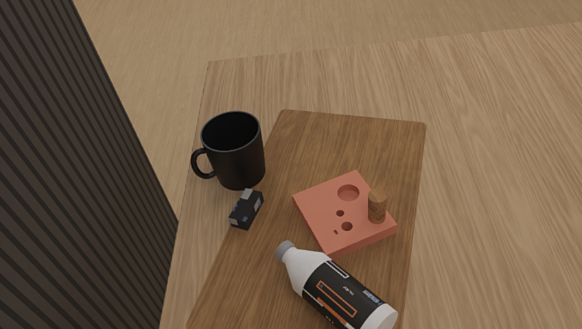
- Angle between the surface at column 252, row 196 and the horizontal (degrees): 0
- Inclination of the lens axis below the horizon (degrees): 46
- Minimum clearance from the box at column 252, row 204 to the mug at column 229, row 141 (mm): 15
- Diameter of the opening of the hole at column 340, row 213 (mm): 13
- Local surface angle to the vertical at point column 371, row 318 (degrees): 81
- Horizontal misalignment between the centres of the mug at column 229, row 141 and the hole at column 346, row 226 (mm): 223
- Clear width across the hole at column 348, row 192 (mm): 35
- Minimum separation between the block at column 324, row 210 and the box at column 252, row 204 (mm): 48
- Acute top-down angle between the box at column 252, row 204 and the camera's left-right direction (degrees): 68
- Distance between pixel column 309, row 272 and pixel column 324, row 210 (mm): 137
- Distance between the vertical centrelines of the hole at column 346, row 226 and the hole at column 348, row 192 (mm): 64
